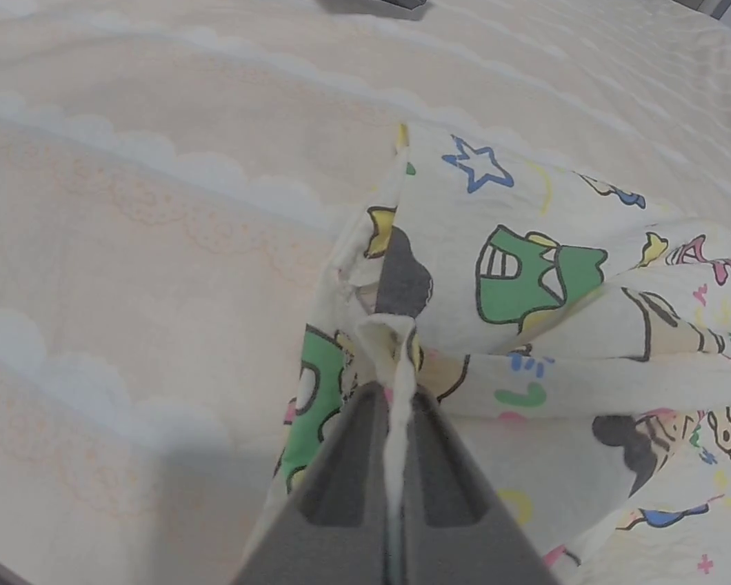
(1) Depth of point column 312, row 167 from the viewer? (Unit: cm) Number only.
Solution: 12.6
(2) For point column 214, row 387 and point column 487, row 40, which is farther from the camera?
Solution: point column 487, row 40
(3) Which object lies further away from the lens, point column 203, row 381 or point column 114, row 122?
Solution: point column 114, row 122
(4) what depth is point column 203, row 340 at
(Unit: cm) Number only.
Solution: 9.5
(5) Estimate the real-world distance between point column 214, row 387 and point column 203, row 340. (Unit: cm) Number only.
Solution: 1.3
